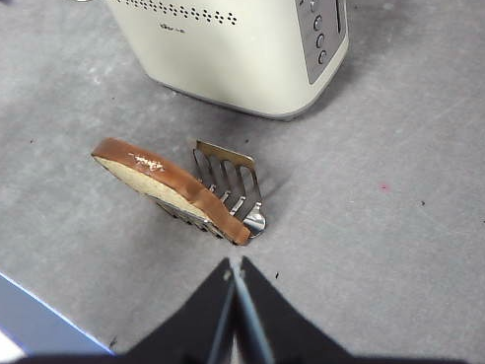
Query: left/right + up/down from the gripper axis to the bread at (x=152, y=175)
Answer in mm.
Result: left by 60, then down by 37
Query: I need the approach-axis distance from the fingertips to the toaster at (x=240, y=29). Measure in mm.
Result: 308
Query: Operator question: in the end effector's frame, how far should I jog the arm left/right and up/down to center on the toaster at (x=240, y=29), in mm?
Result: right by 4, then up by 57
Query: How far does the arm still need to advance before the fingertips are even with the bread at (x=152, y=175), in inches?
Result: 7.5
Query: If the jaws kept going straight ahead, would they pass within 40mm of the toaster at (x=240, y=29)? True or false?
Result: False.
